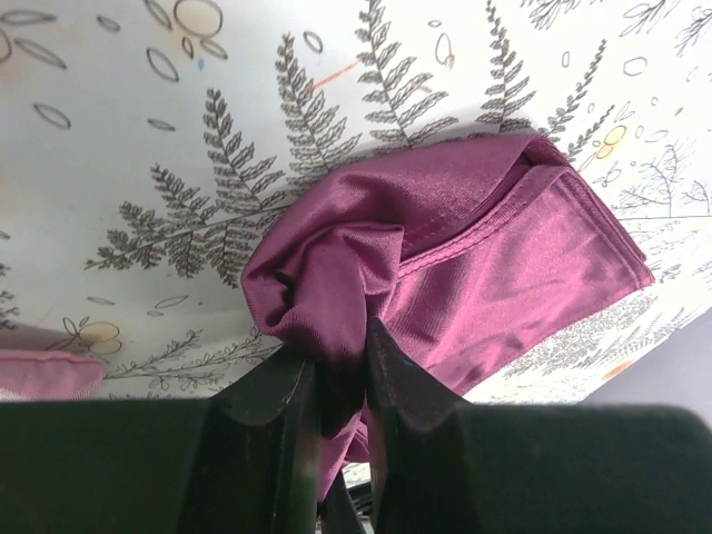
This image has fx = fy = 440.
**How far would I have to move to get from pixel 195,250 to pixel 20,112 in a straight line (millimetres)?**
approx. 49 mm

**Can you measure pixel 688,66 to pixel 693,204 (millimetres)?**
approx. 112 mm

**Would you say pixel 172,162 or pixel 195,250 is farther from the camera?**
pixel 195,250

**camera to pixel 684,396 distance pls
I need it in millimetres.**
approx. 477 mm

